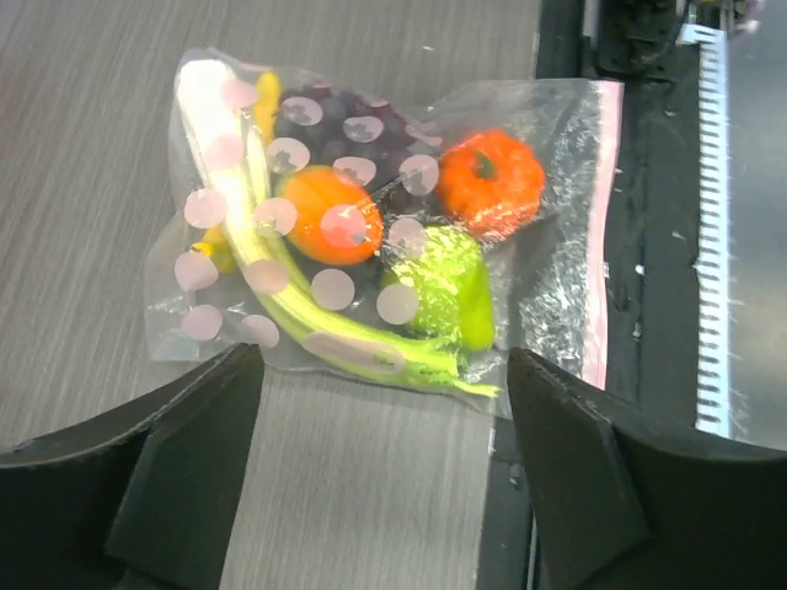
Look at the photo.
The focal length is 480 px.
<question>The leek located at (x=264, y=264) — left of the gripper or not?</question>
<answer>yes</answer>
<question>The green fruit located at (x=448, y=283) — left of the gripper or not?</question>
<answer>no</answer>
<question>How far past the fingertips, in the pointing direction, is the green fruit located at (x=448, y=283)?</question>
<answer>4.7 in</answer>
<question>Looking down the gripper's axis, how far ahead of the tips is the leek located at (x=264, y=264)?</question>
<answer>4.8 in</answer>
